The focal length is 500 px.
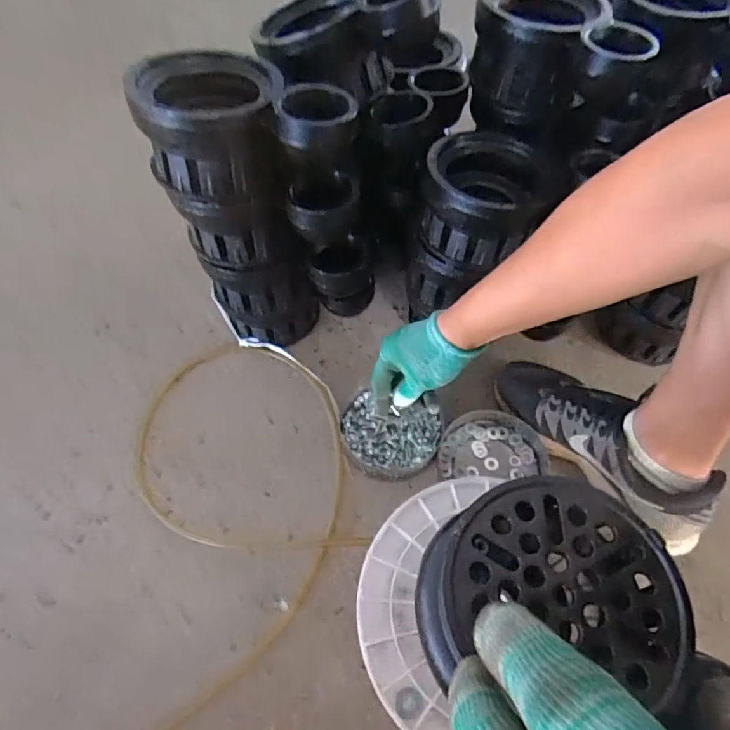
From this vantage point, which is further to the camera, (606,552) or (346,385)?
(346,385)

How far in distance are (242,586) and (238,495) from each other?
10.6 cm

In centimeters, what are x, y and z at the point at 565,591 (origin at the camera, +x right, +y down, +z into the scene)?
(11.5, 13.0, 28.7)

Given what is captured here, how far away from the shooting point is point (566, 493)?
0.311m

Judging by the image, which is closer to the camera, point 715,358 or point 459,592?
point 459,592

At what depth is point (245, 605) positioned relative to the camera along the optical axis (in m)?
0.554

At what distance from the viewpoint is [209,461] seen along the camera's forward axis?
2.114 ft

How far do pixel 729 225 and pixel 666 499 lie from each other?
0.330 m

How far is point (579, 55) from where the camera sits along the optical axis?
0.529 metres

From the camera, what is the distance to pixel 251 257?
0.566 m

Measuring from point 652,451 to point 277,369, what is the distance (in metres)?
0.477

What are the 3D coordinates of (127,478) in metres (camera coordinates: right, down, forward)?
(-0.298, 0.143, 0.629)

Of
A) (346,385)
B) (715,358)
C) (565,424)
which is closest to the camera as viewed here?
(715,358)

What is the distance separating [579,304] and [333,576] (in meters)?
0.395

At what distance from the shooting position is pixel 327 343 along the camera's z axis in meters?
0.747

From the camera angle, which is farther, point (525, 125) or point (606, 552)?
point (525, 125)

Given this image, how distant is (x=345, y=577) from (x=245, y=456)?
198 mm

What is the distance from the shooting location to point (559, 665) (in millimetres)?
127

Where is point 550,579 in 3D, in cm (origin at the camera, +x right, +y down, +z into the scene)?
(10.6, 12.3, 28.6)

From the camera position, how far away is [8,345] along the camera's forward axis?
0.718 meters

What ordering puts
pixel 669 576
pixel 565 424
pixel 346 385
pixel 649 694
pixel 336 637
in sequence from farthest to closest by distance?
pixel 346 385
pixel 565 424
pixel 336 637
pixel 669 576
pixel 649 694

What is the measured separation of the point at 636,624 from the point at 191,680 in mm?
442

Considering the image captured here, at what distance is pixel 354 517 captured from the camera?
1.994 feet
